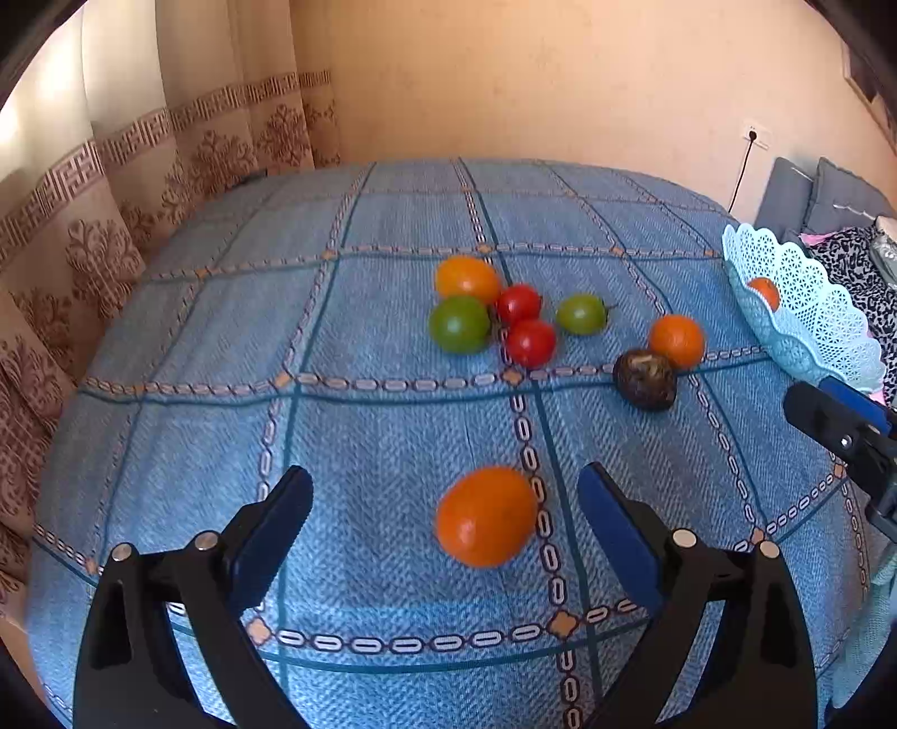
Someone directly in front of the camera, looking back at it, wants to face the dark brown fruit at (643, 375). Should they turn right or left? left
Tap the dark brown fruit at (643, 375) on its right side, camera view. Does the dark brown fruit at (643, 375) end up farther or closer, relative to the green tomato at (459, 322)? closer
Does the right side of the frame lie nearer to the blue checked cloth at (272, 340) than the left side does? no
